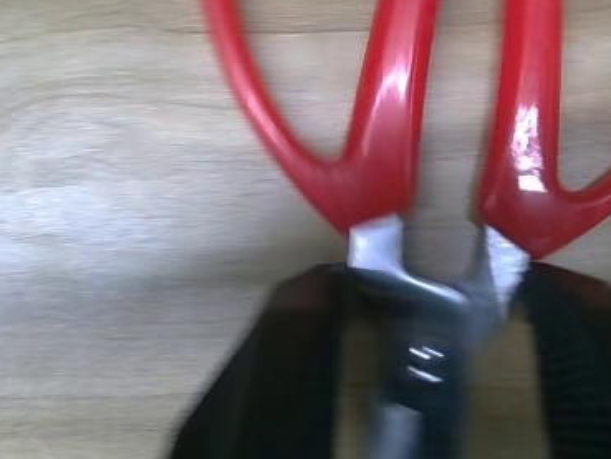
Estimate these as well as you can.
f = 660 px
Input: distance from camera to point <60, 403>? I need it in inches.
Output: 4.4 in
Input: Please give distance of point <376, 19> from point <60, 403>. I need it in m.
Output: 0.080 m
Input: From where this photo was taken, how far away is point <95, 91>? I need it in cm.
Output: 10.8 cm
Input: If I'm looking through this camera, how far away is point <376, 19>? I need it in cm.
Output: 9.9 cm
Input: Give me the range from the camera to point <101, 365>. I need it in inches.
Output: 4.4 in
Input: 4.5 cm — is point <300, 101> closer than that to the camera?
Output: No
